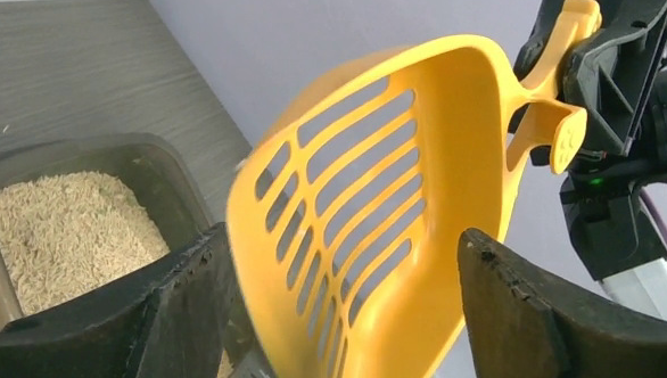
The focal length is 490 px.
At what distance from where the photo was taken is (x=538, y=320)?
0.272 feet

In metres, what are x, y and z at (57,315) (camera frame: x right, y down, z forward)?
(-0.044, 0.020, 0.081)

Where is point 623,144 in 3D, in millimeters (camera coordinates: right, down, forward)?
(152, -23, 249)

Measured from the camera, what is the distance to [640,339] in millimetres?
58

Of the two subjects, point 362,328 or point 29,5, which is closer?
point 362,328

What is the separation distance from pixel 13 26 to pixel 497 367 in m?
0.67

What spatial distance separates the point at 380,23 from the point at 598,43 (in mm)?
535

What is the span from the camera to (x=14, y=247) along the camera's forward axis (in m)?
0.45

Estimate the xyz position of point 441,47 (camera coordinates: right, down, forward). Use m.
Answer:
(0.030, -0.039, 0.132)

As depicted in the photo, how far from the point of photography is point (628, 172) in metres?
0.34

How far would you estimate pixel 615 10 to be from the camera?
10.09 inches

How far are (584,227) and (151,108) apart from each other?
56.7 cm

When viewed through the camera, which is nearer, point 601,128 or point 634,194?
point 601,128

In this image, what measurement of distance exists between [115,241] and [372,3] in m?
0.47

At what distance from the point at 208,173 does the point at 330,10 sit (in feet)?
0.99

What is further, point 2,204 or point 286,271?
point 2,204

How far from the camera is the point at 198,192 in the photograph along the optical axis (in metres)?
0.55

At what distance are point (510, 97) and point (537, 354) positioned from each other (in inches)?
3.99

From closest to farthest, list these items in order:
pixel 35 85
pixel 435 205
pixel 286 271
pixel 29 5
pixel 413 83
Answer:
1. pixel 286 271
2. pixel 413 83
3. pixel 435 205
4. pixel 35 85
5. pixel 29 5

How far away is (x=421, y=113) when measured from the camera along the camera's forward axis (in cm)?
15.6

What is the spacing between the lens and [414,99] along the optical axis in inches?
5.96

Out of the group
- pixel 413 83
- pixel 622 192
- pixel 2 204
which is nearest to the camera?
pixel 413 83

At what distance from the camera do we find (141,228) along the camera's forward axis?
0.56m
